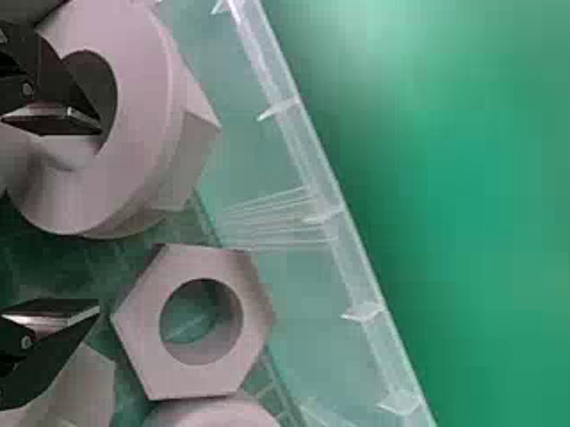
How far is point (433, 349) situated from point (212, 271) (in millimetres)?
257

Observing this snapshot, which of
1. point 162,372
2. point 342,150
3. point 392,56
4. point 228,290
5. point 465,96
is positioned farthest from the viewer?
point 465,96

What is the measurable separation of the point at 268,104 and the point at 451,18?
1.178ft

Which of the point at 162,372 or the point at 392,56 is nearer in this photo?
the point at 162,372

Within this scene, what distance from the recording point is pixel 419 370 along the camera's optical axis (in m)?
0.36

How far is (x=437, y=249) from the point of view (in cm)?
38.6

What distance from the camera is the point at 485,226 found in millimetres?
417

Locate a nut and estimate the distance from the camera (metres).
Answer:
[139, 342], 0.202 metres

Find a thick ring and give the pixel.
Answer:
[143, 134]

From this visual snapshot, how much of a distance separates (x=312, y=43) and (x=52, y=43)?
24.9 cm

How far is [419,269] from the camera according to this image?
37.5cm

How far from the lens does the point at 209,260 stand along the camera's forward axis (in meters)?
0.22

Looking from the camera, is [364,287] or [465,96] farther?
[465,96]

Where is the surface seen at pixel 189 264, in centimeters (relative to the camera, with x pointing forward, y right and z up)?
(21.9, -5.5, -2.9)

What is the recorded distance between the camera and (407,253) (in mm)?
370

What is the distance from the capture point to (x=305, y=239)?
0.18m

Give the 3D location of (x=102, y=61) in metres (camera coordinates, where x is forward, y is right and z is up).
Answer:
(0.161, -0.079, 0.066)

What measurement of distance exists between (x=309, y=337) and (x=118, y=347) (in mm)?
126

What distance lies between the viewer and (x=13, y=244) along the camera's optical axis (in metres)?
0.22
